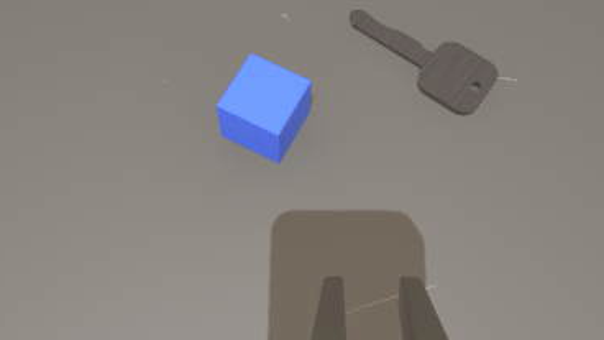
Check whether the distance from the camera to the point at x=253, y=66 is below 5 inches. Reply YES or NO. NO.
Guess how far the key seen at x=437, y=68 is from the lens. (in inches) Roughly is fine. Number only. 9
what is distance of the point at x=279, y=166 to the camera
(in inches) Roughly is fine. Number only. 9
